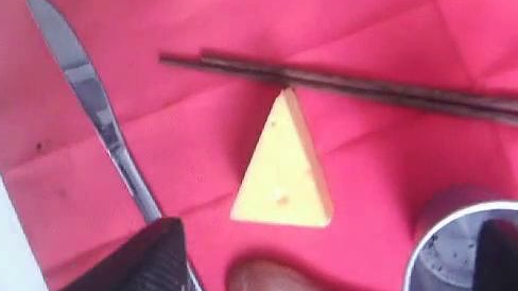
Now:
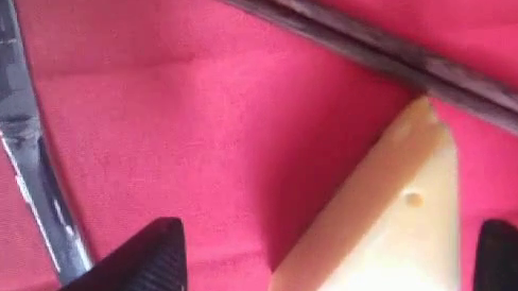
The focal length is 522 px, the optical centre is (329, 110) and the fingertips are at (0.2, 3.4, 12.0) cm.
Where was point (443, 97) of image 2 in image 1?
[297, 86]
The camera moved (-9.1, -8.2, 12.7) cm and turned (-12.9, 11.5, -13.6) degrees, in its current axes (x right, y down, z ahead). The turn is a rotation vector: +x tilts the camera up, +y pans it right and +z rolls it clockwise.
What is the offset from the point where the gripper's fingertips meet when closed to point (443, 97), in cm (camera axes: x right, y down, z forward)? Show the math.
Match in image 1: (297, 86)
Lens distortion: small
Without the rotation = (297, 86) rotated by (12.9, -11.5, 13.6) degrees = (208, -58)
Disparity in x = 208 − 443 = -235 px
Pixels from centre = 208 − 329 = -121 px
Depth = (focal length × move right − pixels from centre × move ahead) / disparity = (522 × (-9.1) − (-121) × 12.7) / (-235) = (-4750.2 − (-1536.7)) / (-235) = -3213.5 / (-235) = 13.7 cm
Right of the camera = (x − centre x) × depth / focal length = (443 − 329) × 13.7 / 522 = 3.0 cm
Down from the camera = (y − centre y) × depth / focal length = (97 − 110) × 13.7 / 522 = -0.3 cm
From the fingertips = (right, down, depth) − fingertips = (3.0, -0.3, 13.7) − (0.2, 3.4, 12.0) = (2.8, -3.7, 1.7) cm
Between the fingers? no
